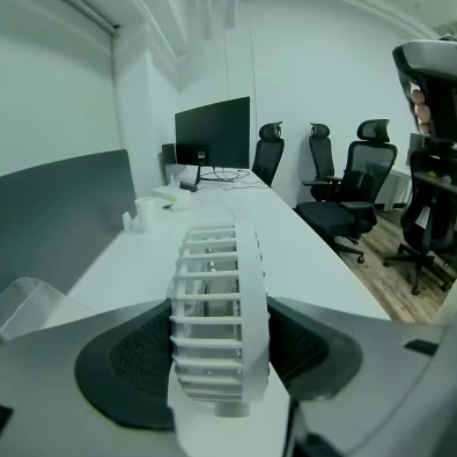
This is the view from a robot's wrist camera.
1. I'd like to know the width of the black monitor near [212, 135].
roughly 35.5 cm
